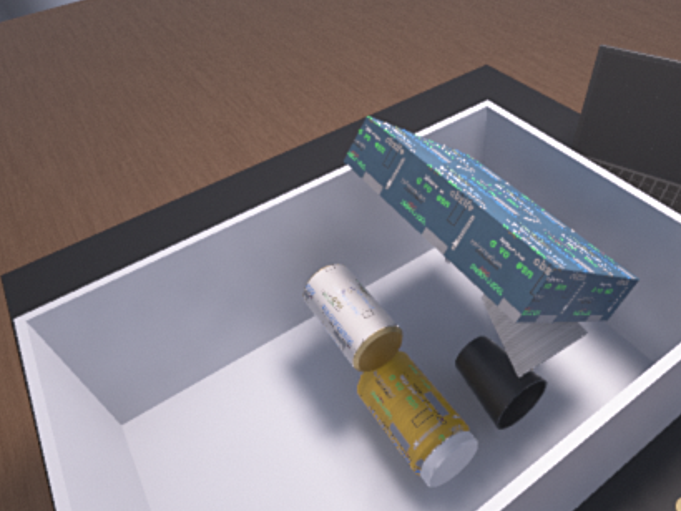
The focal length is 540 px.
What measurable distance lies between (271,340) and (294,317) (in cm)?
4.5

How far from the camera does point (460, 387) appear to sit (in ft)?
2.207

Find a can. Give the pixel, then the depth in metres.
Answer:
(352, 317), 0.596 metres

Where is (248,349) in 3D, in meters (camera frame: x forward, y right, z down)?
(0.751, -0.122, 0.125)

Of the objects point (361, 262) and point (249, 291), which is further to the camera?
point (361, 262)

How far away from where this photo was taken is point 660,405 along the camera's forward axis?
1.622ft

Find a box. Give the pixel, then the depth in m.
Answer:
(489, 229), 0.451 m

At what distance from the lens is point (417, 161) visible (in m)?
0.517

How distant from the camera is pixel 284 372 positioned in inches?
28.64

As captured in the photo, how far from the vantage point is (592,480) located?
20.39 inches

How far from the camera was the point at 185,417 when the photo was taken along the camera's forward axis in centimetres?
70.5

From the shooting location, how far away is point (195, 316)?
2.182 feet

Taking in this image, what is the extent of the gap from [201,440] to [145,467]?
0.066 metres

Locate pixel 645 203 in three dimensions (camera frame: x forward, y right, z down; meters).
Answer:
(0.549, 0.325, -0.055)

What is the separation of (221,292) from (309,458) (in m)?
0.219

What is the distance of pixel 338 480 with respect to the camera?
0.620m

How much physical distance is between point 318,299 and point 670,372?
1.196ft

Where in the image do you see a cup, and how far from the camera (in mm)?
[499, 382], 593 mm
